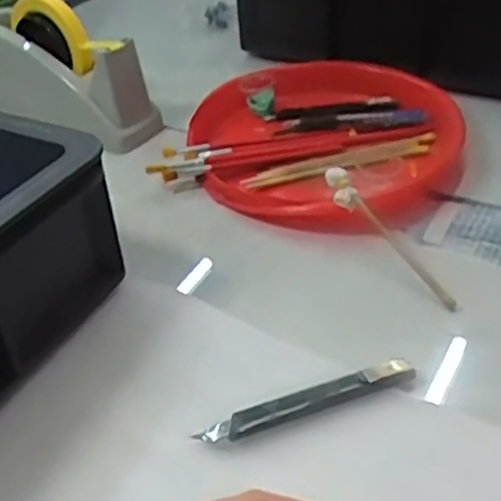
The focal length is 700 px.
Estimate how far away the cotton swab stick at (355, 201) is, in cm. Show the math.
Opposite edges: (329, 167), (450, 311)
Actual span across the line of sight ≈ 14.3 cm
Apparent span = sqrt((450 - 329)^2 + (311 - 167)^2) = 188 px
Depth = focal length * actual span / apparent span = 700 * 14.3 / 188 = 53.2 cm
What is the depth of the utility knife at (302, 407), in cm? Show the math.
Opposite edges: (195, 439), (412, 365)
Actual span across the line of sight ≈ 13.6 cm
Apparent span = sqrt((412 - 195)^2 + (439 - 365)^2) = 229 px
Depth = focal length * actual span / apparent span = 700 * 13.6 / 229 = 41.6 cm
